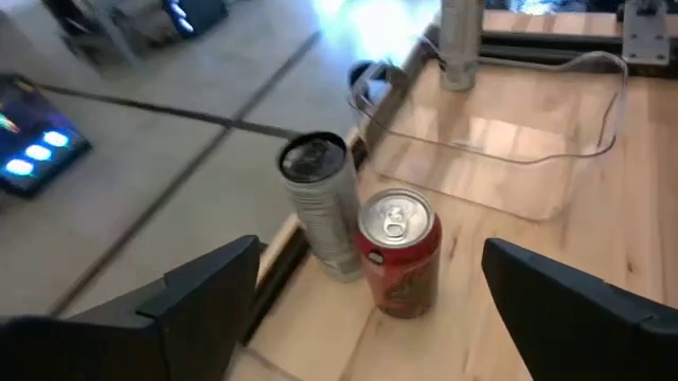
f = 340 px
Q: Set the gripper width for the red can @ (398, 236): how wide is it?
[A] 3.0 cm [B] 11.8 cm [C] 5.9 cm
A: C
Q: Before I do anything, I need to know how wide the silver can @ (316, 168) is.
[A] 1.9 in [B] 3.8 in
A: A
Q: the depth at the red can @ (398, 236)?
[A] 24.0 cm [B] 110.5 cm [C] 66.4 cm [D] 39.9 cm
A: A
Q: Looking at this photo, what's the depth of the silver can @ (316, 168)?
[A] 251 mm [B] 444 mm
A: A
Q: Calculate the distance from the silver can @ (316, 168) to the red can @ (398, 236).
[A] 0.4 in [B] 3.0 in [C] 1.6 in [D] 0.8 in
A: B
